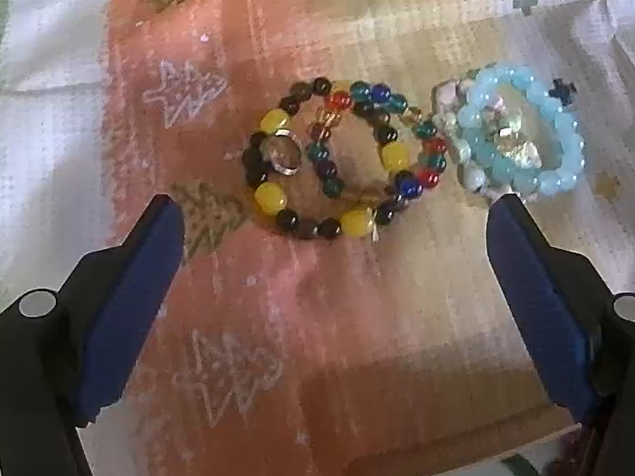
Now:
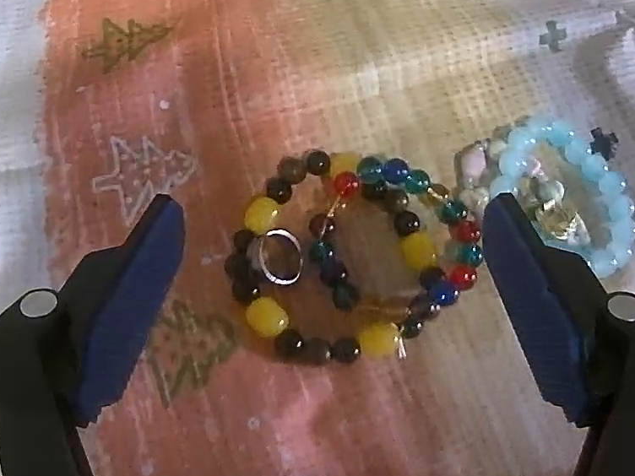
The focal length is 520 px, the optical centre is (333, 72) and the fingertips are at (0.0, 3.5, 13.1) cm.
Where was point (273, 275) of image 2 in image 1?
[278, 166]
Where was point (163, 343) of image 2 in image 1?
[188, 216]
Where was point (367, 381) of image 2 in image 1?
[345, 257]
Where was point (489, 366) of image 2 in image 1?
[447, 256]
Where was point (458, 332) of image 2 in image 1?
[423, 224]
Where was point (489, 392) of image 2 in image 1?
[446, 278]
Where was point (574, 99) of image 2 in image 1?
[541, 53]
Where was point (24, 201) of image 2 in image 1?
[86, 107]
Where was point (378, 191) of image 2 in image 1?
[366, 108]
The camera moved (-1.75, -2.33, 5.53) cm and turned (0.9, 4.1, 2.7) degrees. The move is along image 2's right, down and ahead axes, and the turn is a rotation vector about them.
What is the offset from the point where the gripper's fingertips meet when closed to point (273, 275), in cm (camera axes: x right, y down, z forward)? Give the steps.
Same point in image 1: (278, 166)
Lens distortion: too large to triangulate
Depth: about 16.9 cm
Right of the camera: about -2.1 cm
Down from the camera: about 7.0 cm
Offset = (right, down, depth) - fingertips = (-2.1, 7.0, 16.9) - (0.0, 3.5, 13.1) = (-2.1, 3.5, 3.8) cm
Would the fingertips close on that exact spot? no
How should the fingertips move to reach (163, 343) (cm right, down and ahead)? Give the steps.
Same point in image 1: (188, 216)
Lens distortion: too large to triangulate
Depth: about 15.2 cm
Right of the camera: about -5.8 cm
Down from the camera: about 9.1 cm
Offset = (right, down, depth) - fingertips = (-5.8, 9.1, 15.2) - (0.0, 3.5, 13.1) = (-5.8, 5.6, 2.1) cm
Would the fingertips close on that exact spot? no
